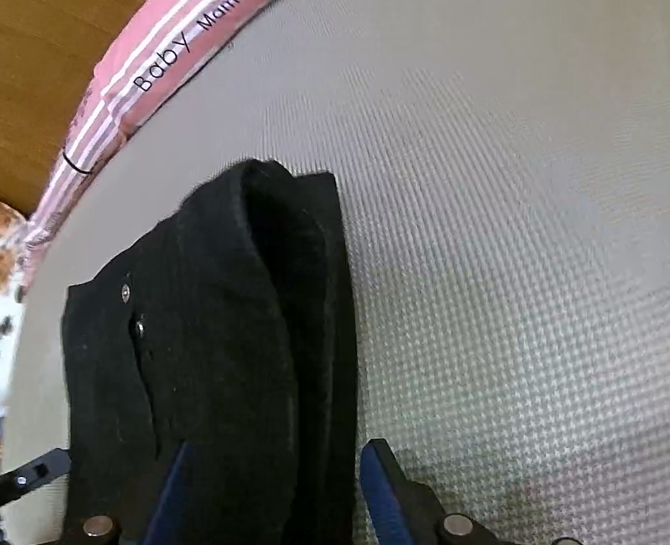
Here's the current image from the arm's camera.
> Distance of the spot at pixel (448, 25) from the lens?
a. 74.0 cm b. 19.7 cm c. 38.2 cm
b.
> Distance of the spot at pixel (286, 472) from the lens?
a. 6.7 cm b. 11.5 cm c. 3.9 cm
b.
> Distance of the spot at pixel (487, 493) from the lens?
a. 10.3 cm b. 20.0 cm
a.
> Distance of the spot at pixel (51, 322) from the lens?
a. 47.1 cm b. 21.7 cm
a.
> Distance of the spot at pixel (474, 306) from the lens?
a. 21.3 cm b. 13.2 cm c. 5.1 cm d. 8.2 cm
b.
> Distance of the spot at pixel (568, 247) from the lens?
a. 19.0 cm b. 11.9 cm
b.
